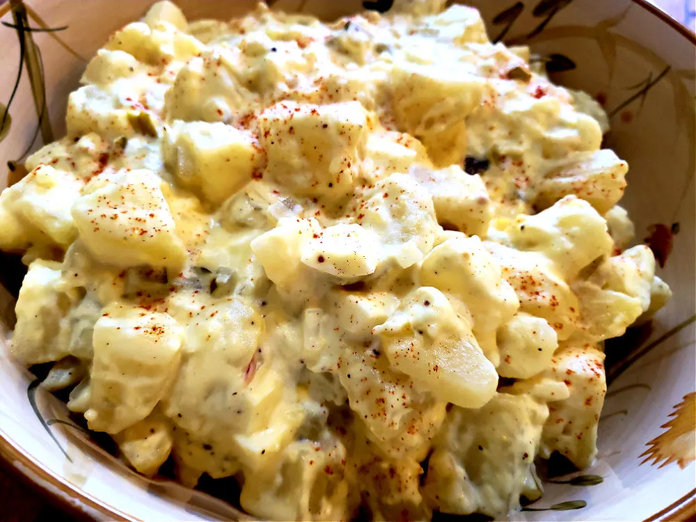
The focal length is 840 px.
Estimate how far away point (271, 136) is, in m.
0.223
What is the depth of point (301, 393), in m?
0.204
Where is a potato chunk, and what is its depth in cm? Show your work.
Position in the image: (131, 365)
Edges: (108, 432), (149, 312)
Apparent size = sqrt((149 - 108)^2 + (432 - 312)^2) = 127 px
Actual size: about 2.9 cm
Depth = focal length * actual size / apparent size = 840 * 2.9 / 127 = 19.2 cm
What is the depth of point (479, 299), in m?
0.204
